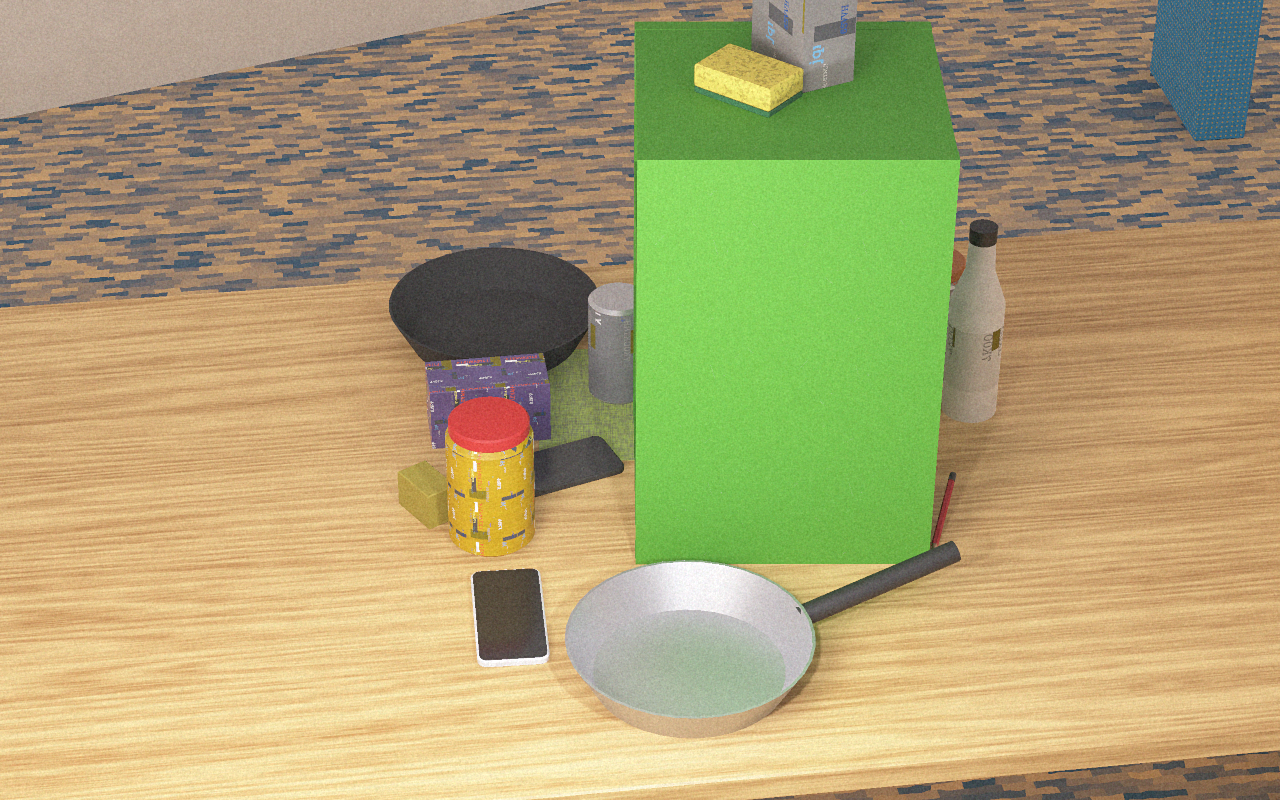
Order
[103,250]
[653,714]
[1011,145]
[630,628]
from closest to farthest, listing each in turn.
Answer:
[653,714], [630,628], [103,250], [1011,145]

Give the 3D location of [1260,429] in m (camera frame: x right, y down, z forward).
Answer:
(0.676, 0.032, 3.034)

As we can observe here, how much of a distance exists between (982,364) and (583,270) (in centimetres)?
54.3

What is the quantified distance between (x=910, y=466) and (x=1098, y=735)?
1.090 ft

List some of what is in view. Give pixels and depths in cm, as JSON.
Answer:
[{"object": "jar", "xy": [490, 476], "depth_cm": 277.4}, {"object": "phone", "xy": [509, 618], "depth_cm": 274.2}]

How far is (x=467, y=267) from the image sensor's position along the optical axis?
10.662ft

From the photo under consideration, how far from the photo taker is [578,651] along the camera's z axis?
2669 mm

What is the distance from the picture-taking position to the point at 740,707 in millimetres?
2639

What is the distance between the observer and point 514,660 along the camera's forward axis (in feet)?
8.82

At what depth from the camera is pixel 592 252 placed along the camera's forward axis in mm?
4681

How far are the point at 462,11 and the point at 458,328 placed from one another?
7.546 feet

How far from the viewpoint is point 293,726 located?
2619mm

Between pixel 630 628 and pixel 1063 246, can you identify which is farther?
pixel 1063 246

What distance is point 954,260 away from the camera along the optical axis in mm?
3060

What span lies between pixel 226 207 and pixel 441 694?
2288mm

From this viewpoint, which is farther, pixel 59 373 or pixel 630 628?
pixel 59 373

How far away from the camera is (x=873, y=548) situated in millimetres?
2819

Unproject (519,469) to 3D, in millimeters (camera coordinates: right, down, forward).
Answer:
(-121, 70, 2785)
